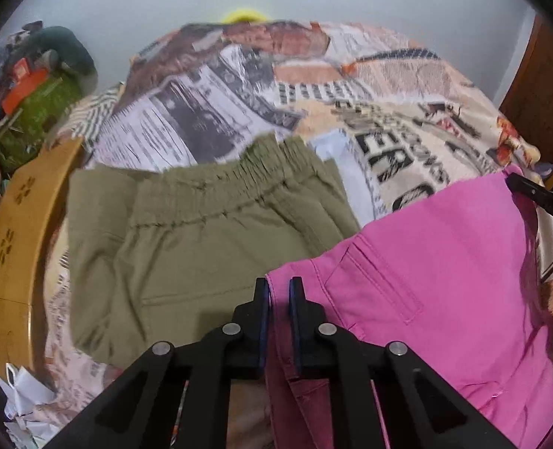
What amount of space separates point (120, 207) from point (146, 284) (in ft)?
0.269

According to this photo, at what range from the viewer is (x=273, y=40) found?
32.3 cm

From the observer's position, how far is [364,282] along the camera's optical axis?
0.121m

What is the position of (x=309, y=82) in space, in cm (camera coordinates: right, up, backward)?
(5.2, 22.5, -31.2)

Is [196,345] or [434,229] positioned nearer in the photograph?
[196,345]

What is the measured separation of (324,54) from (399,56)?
0.145 metres

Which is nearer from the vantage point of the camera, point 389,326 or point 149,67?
point 389,326

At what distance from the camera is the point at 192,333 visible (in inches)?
5.55

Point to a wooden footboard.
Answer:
(13,248)

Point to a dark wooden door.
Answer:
(542, 99)

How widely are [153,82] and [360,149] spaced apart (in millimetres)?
337

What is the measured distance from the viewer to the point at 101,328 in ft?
0.425

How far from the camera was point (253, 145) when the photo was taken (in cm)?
18.8

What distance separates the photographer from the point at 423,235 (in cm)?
12.7

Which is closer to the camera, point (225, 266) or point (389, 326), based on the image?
point (389, 326)

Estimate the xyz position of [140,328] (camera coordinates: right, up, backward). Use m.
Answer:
(-0.104, -0.079, -0.139)

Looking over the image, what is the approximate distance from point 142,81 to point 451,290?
0.489 m

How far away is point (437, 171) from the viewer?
159 mm

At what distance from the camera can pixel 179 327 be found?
142 millimetres
